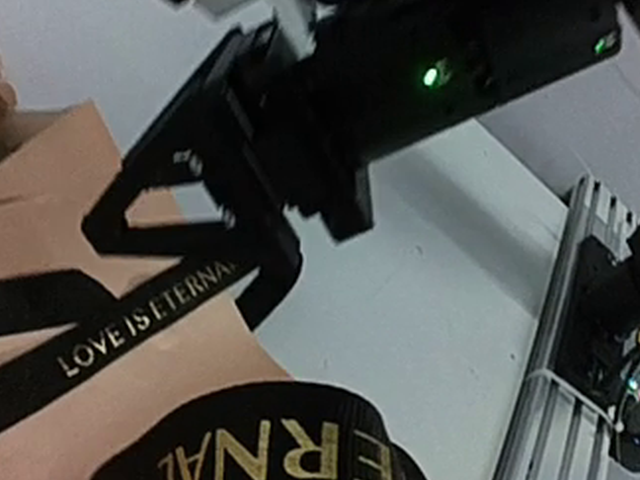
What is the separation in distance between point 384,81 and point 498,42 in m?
0.04

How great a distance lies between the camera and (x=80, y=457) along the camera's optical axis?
0.933ft

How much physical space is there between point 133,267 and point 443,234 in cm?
31.0

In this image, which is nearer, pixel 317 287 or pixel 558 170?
pixel 317 287

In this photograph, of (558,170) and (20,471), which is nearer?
(20,471)

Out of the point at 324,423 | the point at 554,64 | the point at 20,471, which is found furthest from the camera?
the point at 20,471

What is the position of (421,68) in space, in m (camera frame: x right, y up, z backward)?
(0.033, 0.056, -0.212)

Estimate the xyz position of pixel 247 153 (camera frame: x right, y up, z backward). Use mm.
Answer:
(-23, 27, -209)

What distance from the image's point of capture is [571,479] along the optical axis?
47.3cm

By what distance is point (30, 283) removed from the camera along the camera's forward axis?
0.993 feet

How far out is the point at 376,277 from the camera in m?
0.50

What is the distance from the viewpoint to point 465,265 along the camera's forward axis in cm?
56.3

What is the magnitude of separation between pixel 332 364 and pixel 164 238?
226 millimetres

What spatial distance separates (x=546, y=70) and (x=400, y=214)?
1.116ft

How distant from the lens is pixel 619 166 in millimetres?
700

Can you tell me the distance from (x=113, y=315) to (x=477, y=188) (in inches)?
16.17

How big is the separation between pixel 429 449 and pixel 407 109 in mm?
292

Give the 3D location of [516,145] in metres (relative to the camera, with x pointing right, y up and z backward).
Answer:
(0.224, 0.107, -0.741)

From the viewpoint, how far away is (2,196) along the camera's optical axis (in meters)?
0.31

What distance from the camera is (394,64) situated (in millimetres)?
212

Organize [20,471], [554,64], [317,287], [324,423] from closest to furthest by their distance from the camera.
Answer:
[324,423]
[554,64]
[20,471]
[317,287]

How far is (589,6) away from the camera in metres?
0.20

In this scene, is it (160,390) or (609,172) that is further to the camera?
(609,172)
